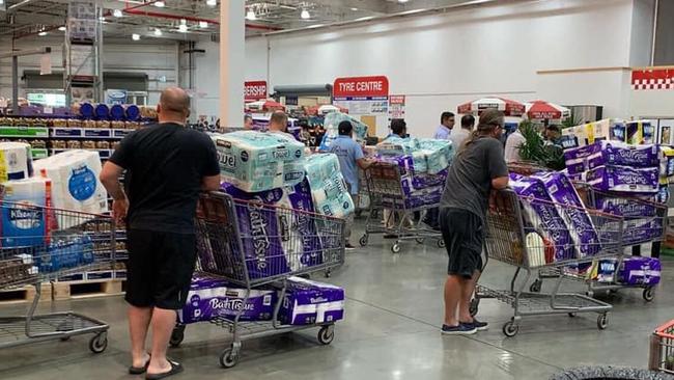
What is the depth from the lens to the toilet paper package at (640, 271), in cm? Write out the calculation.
Edge pixels: (619, 271), (661, 271)
Physical span parallel to the image plane ≈ 36.5 cm
Span in the image = 661 - 619 = 42 px
Focal length ≈ 700 px
Distance = focal length · physical span / span in the image = 700 · 36.5 / 42 = 608.3 cm
